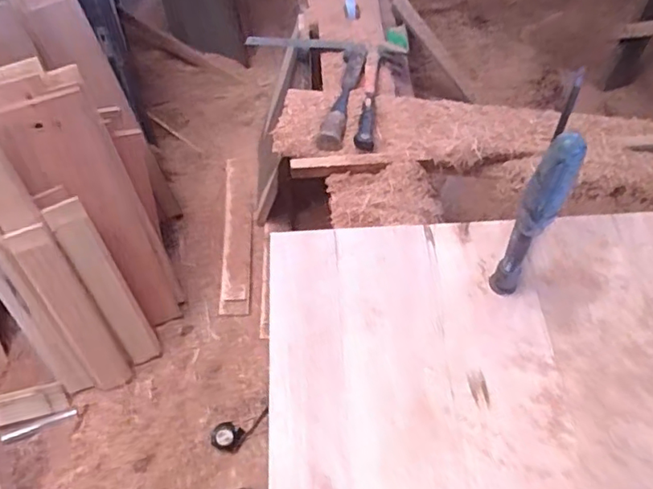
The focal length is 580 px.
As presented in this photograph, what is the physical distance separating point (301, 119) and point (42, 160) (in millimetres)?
681

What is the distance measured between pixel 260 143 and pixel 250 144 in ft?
0.201

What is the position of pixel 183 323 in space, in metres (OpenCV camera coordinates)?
(-0.389, 0.216, 1.582)

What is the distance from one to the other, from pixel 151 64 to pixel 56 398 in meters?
1.138

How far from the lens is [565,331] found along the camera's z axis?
616mm

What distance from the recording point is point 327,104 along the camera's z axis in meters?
1.014

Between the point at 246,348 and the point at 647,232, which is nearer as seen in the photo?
the point at 647,232

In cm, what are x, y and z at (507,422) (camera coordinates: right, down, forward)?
(17.5, 17.3, 56.2)

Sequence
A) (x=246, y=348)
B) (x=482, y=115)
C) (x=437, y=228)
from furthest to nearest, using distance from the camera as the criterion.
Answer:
(x=246, y=348) → (x=482, y=115) → (x=437, y=228)

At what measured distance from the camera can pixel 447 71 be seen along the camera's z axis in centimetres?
173.9

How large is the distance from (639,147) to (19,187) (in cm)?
115.6

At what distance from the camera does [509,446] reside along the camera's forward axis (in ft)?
1.806

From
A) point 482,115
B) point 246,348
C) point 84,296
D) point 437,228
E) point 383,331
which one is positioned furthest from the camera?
point 246,348

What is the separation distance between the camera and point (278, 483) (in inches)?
21.08

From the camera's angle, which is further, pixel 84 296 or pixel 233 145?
pixel 233 145

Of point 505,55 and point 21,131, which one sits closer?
point 21,131

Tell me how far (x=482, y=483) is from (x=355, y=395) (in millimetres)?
141

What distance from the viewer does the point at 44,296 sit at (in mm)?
1324

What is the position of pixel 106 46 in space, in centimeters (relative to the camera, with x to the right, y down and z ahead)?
(-62.5, -56.4, 164.8)

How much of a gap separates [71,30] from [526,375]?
1.277m

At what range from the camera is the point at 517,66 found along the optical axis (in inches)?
70.84

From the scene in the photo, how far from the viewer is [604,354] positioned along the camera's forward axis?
0.599 meters

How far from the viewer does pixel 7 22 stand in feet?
4.335
